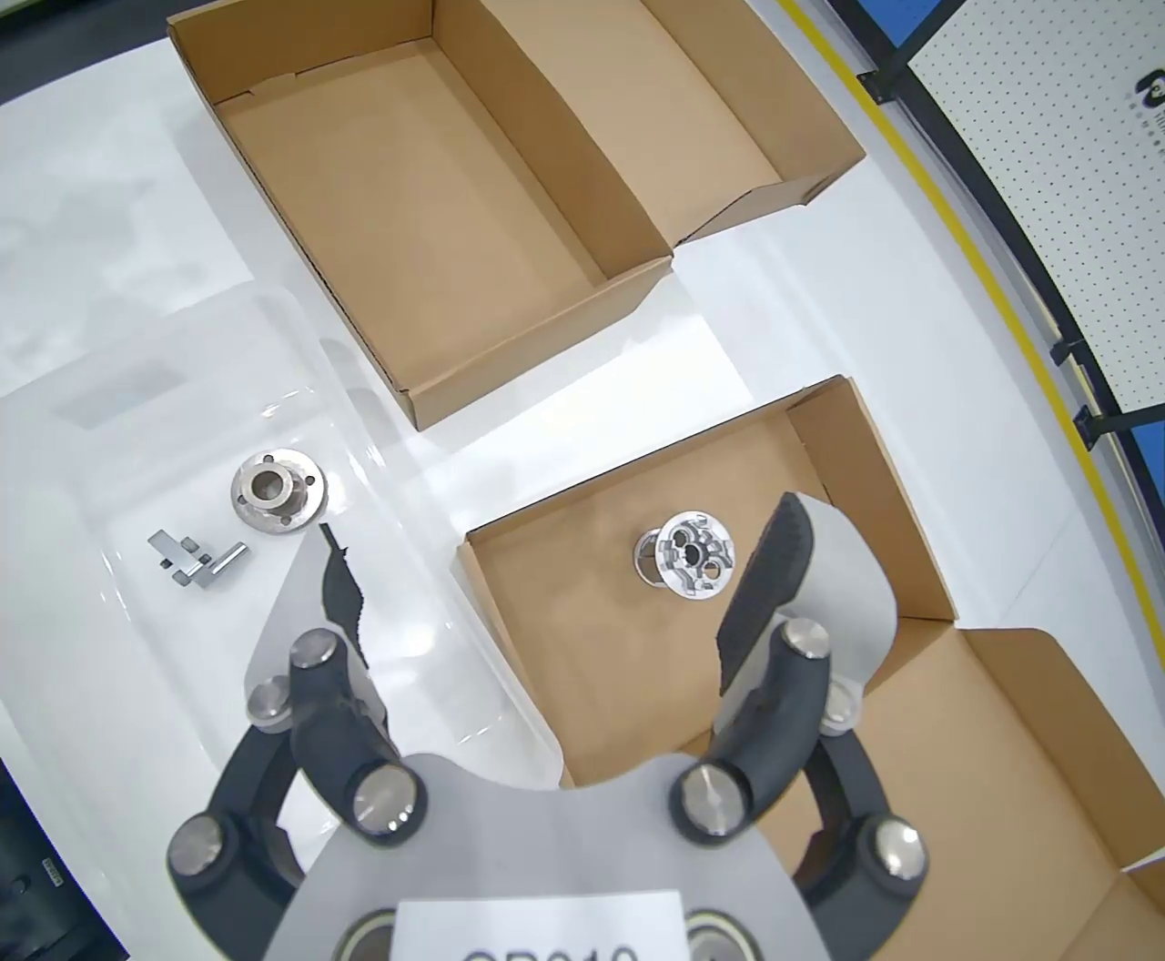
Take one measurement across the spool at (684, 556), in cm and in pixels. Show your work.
Real span ~ 5.6 cm
Opposite edges: (672, 591), (702, 511)
Apparent span = sqrt((702 - 672)**2 + (591 - 511)**2) = 85 px
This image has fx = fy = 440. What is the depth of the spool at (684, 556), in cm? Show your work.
Distance = focal length * real span / apparent span = 440 * 5.6 / 85 = 29.0 cm
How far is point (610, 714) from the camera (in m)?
0.314
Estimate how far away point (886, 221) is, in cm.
137.4
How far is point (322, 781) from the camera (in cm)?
6.4
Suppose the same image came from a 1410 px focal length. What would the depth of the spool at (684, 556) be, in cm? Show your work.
Distance = focal length * real span / apparent span = 1410 * 5.6 / 85 = 92.9 cm
